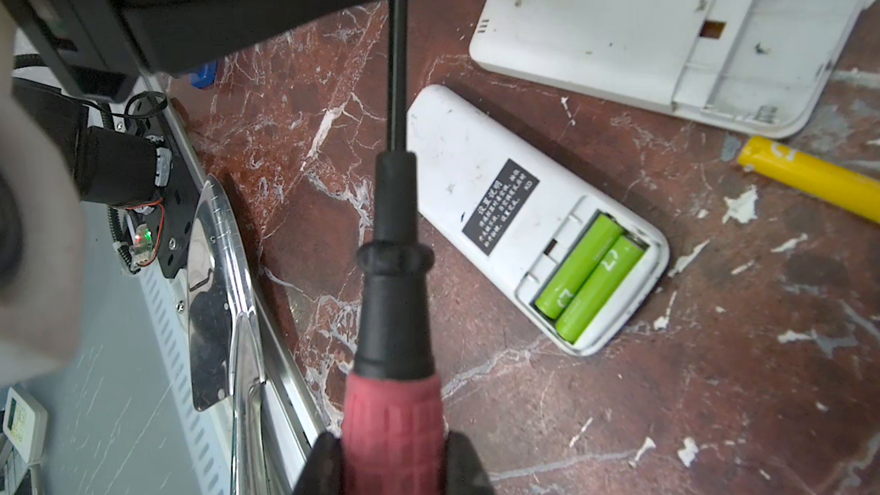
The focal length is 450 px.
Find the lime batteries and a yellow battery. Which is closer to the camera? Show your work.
Lime batteries: at (586, 270), depth ≈ 17.3 cm
Yellow battery: at (831, 194), depth ≈ 13.7 cm
Depths: 13.7 < 17.3
Closer to the camera: yellow battery
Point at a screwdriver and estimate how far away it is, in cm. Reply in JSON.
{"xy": [390, 291], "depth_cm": 8.8}
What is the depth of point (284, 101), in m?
0.334
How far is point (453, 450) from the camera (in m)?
0.084
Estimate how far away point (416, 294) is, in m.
0.089
